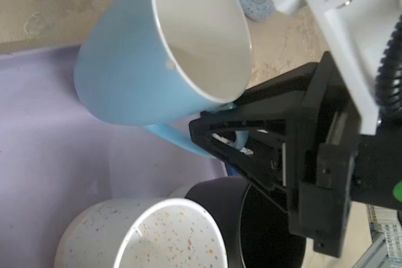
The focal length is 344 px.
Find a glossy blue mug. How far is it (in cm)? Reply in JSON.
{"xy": [127, 65], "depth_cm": 18.8}
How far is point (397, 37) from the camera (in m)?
0.134
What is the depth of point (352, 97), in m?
0.149
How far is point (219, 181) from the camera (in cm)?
27.5
